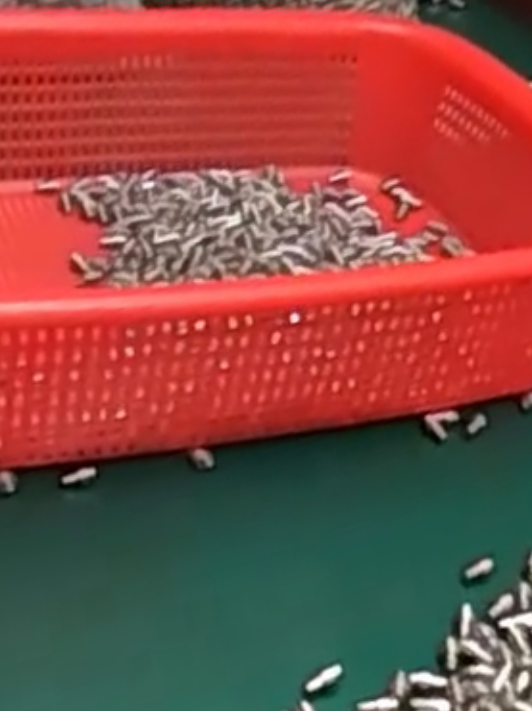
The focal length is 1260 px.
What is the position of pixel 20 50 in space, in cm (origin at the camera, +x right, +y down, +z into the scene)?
(-9.6, -11.9, 48.5)

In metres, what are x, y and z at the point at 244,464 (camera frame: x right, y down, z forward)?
(-0.006, 0.033, 0.397)

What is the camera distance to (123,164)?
0.52 metres

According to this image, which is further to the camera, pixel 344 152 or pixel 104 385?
pixel 344 152

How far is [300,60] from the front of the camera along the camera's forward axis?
20.87 inches

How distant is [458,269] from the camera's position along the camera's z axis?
363 millimetres

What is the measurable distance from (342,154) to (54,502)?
238mm

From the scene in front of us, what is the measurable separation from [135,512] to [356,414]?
3.00 inches

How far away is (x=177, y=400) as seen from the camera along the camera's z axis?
1.221 ft

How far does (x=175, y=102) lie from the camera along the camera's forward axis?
520 mm

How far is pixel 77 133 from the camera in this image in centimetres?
51.0

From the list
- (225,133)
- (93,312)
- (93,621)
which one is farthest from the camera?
(225,133)

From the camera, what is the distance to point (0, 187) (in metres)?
0.51

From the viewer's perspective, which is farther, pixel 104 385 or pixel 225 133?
pixel 225 133

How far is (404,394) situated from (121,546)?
100mm

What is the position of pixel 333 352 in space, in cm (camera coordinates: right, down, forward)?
(2.0, -0.1, 37.9)

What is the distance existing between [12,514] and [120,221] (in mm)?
157

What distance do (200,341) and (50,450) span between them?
0.06 metres

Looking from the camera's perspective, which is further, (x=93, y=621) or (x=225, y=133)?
(x=225, y=133)

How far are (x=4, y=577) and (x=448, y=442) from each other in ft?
0.48

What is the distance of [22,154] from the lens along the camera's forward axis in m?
0.51

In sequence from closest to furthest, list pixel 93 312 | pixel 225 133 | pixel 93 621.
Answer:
1. pixel 93 312
2. pixel 93 621
3. pixel 225 133

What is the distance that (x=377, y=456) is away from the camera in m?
0.41
